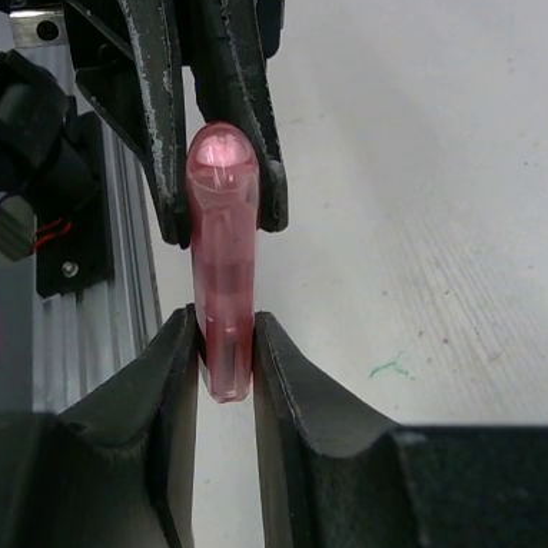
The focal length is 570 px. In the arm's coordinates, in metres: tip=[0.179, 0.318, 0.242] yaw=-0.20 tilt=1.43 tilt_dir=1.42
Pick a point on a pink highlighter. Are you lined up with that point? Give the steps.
Pink highlighter: at (223, 169)
Going straight down, the gripper lands at: (357, 450)
Error right in the picture ≈ 0.020 m (as if seen from straight overhead; perspective puts the point's pixel left of the landing spot)
Error up in the picture ≈ -0.004 m
Picture right, in the arm's axes = (cos(yaw), sin(yaw)) = (cos(-0.20), sin(-0.20)) = (0.980, -0.199)
Picture up, in the arm's axes = (-sin(yaw), cos(yaw)) = (0.199, 0.980)
Move = error right × picture right + error up × picture up = 0.020 × (0.980, -0.199) + (-0.004) × (0.199, 0.980) = (0.019, -0.008) m
Goal = tip + move = (0.179, 0.318) + (0.019, -0.008) = (0.198, 0.310) m
Distance to move = √(0.019² + (-0.008)²) = 0.021 m
Lined up (within 0.02 m)? 0.021 ≥ 0.02, so no
